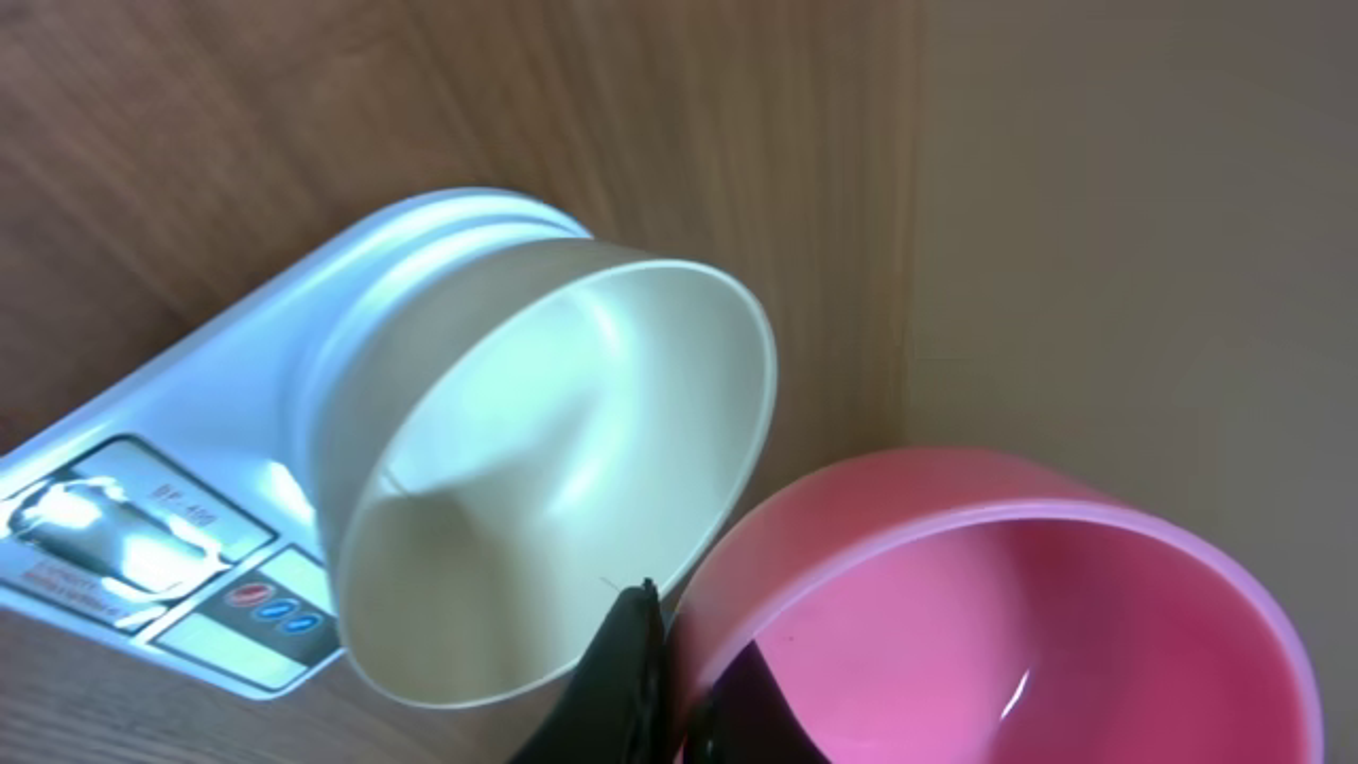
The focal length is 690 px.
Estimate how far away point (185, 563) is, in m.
0.23
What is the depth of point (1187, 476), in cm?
46.9
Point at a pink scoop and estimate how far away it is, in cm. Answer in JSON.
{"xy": [991, 618], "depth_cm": 10.8}
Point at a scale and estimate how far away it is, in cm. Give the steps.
Location: (158, 516)
Opposite edges: (116, 647), (373, 215)
Apparent size = sqrt((373 - 116)^2 + (647 - 215)^2) = 503 px
Actual size: about 16.9 cm
Distance from the camera = focal length * actual size / apparent size = 690 * 16.9 / 503 = 23.2 cm
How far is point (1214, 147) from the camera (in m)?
0.33
